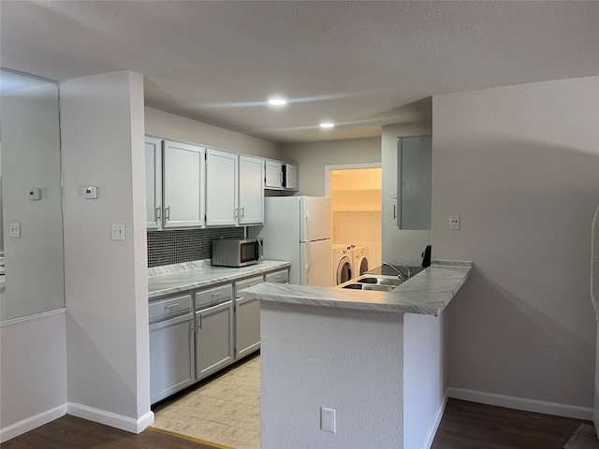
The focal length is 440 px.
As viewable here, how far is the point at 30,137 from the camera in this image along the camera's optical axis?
297cm

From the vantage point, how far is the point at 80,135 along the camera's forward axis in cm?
297

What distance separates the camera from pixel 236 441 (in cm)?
271

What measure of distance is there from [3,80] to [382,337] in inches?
109

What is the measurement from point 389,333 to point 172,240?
2.67m

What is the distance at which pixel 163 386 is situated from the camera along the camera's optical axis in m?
3.18

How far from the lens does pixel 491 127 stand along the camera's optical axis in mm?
3174

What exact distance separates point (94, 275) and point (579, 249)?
3.28 metres

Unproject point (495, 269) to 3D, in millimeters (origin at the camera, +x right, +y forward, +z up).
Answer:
(1423, 3180, -329)

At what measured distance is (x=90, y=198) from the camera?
9.66 ft

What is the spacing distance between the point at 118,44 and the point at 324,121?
230 cm

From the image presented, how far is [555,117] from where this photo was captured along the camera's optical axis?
3000mm

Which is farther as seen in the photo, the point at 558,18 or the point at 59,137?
the point at 59,137

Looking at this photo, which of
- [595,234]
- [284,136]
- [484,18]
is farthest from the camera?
[284,136]

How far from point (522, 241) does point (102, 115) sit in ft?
9.84

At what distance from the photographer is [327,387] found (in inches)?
84.7

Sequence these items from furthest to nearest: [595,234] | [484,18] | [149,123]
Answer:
[149,123]
[595,234]
[484,18]

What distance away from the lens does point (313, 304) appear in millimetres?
2055

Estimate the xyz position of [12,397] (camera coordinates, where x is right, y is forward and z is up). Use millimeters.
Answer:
(-1804, 2756, -1086)

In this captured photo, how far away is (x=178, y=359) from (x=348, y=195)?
14.6 feet

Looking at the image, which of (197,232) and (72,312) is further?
(197,232)

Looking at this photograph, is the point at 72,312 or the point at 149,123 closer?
the point at 72,312

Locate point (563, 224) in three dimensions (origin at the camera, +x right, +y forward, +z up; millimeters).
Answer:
(1804, 2990, 3)
